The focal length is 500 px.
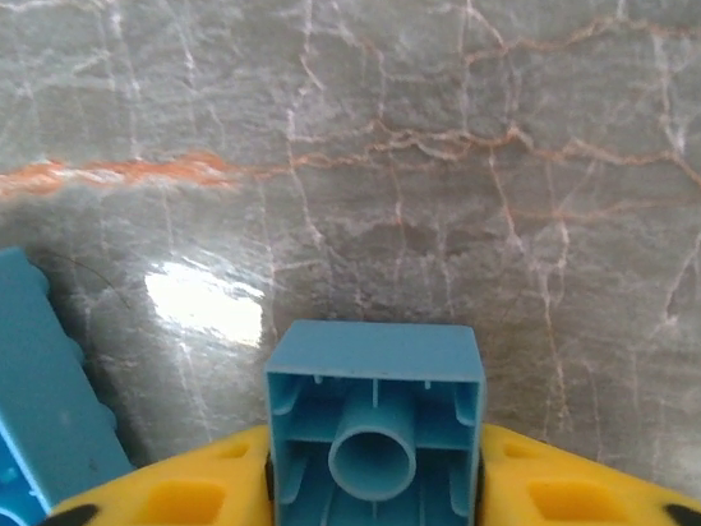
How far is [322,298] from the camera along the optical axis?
94mm

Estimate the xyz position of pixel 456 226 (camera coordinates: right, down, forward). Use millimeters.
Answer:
(19, -6, 86)

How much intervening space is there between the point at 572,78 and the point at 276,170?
2.03 inches

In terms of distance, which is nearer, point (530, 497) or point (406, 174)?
point (530, 497)

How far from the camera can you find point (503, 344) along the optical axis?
3.57 inches

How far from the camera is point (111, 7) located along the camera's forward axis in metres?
0.09

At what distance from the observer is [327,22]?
81mm

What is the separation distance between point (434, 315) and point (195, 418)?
0.181ft

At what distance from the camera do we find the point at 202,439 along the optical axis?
10.8 centimetres

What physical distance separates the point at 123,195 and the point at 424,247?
0.06 m

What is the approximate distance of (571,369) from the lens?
0.09 meters

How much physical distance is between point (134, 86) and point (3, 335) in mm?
48

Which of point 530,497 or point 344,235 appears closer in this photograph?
point 530,497

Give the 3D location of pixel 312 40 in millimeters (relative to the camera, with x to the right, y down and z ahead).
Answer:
(-6, -37, 82)

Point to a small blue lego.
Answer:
(376, 434)

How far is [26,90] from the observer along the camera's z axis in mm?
93

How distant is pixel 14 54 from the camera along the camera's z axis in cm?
9.1
